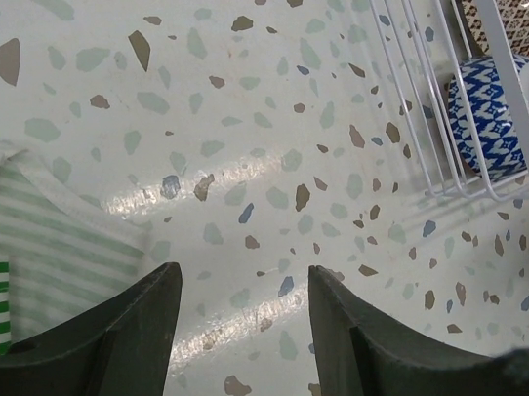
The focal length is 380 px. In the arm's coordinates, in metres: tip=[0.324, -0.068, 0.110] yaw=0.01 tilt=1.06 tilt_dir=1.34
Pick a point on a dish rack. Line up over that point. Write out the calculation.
Dish rack: pixel (437, 170)
Spot straight below the gripper: (188, 273)
Offset right in the picture ≈ 0.223 m
Offset up in the picture ≈ 0.093 m
Picture right, in the arm's axes = (cos(yaw), sin(yaw)) = (cos(0.01), sin(0.01)) = (1.000, 0.010)
Picture up, in the arm's axes = (-sin(yaw), cos(yaw)) = (-0.010, 1.000)
Move = offset right × picture right + offset up × picture up = 0.223 × (1.000, 0.010) + 0.093 × (-0.010, 1.000) = (0.222, 0.095) m
Goal = tip + move = (0.324, -0.068) + (0.222, 0.095) = (0.546, 0.027) m
Length of the move = √(0.222² + 0.095²) = 0.241 m
Already lined up (within 0.02 m)? 0.241 ≥ 0.02, so no
